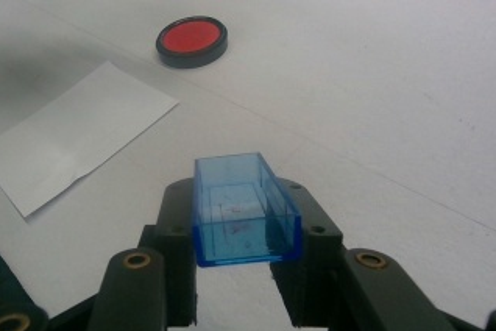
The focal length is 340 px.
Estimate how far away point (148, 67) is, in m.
0.32
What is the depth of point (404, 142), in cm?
22.7
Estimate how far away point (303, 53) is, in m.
0.30
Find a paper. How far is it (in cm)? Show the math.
Location: (75, 133)
Edges: (0, 184), (145, 84)
Size in pixels = sqrt((145 - 0)^2 + (184 - 84)^2) = 176 px
Actual size ≈ 14.6 cm
Depth = focal length * actual size / size in pixels = 340 * 14.6 / 176 = 28.2 cm
